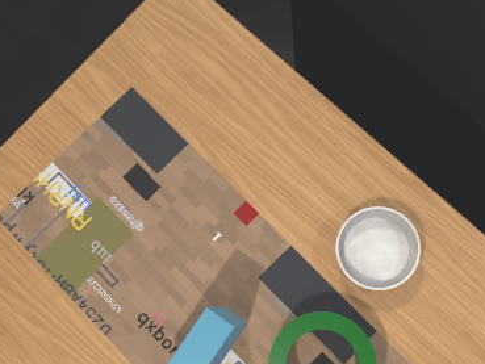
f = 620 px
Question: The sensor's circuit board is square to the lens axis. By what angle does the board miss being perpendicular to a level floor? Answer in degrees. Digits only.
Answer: 77

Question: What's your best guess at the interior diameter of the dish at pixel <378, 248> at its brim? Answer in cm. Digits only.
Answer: 9

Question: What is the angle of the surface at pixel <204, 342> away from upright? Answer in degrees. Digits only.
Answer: 90

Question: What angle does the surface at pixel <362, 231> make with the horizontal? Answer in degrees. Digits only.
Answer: 1

